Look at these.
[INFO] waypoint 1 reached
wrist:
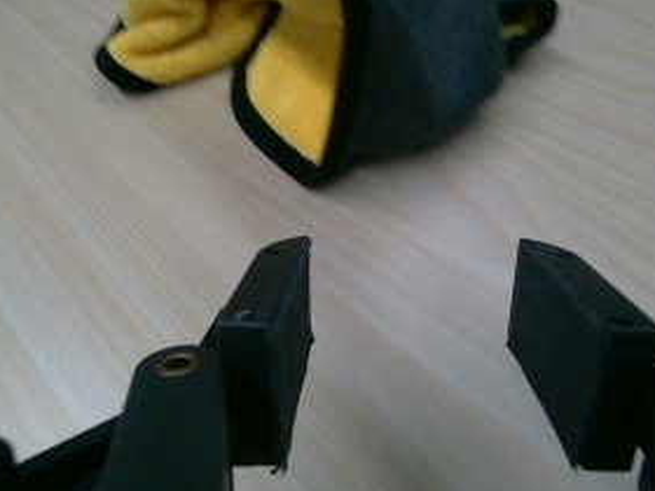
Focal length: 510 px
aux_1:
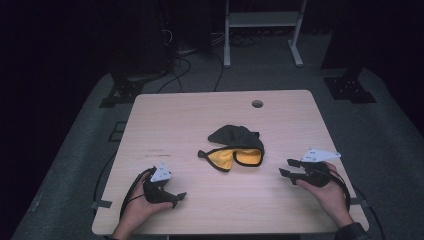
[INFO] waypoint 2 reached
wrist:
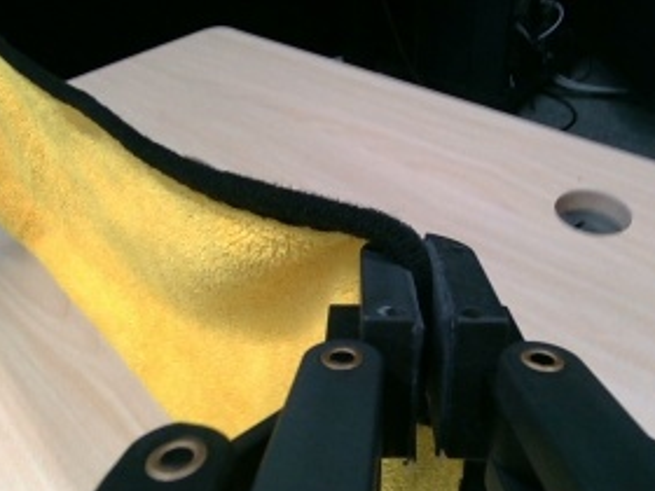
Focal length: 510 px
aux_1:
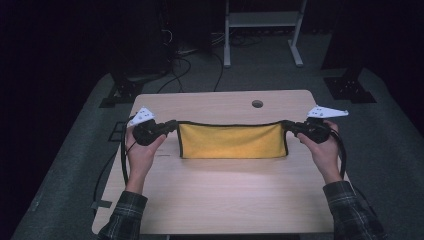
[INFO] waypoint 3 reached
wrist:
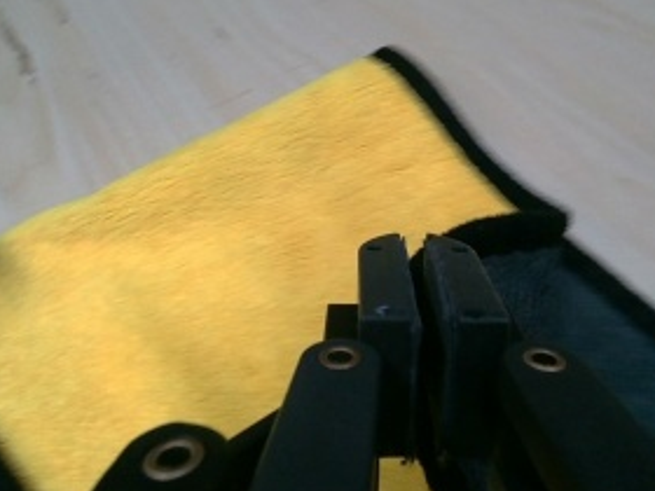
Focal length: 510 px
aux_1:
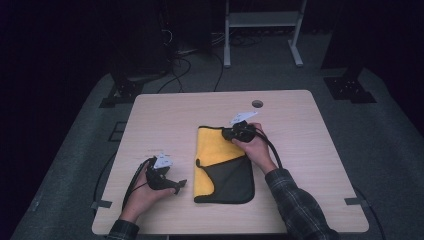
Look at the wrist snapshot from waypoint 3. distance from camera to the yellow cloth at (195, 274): 15.7 cm
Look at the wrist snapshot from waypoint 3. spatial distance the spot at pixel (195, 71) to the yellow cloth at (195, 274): 10.9 cm
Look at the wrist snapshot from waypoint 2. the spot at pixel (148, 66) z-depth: 59.8 cm
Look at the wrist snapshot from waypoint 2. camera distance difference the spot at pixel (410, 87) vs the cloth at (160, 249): 31.8 cm
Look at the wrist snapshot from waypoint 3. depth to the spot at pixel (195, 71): 22.4 cm
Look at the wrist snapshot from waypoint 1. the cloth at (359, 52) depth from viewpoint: 16.5 cm
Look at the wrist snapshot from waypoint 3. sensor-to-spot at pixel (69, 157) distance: 19.9 cm
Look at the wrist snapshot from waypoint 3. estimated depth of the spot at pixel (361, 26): 23.5 cm
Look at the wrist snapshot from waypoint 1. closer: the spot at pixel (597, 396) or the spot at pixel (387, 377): the spot at pixel (597, 396)
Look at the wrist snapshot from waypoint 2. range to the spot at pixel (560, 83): 193.9 cm
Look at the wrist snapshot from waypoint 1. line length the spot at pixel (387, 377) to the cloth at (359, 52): 10.3 cm
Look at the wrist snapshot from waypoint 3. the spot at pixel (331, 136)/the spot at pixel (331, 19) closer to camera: the spot at pixel (331, 136)
